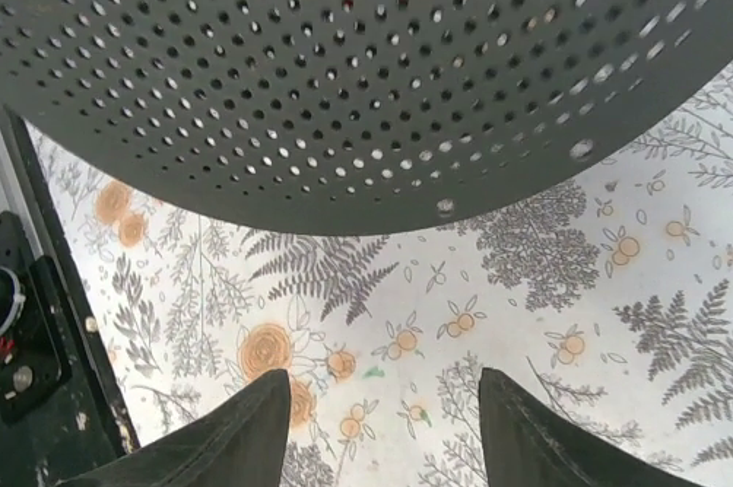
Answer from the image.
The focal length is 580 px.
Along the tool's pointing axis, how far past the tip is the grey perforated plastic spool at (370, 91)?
Approx. 0.8 in.
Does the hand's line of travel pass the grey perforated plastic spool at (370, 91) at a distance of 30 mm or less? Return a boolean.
false
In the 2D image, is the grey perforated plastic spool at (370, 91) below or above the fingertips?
Above.
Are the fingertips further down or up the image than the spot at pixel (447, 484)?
Up.
